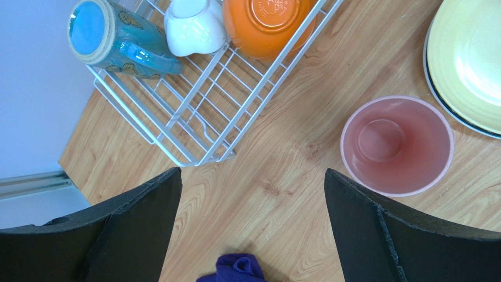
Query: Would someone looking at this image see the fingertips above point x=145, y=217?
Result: Yes.
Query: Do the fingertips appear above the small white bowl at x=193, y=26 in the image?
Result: No.
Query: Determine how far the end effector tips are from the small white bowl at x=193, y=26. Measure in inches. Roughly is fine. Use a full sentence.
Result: The Euclidean distance from the gripper fingertips to the small white bowl at x=193, y=26 is 10 in.
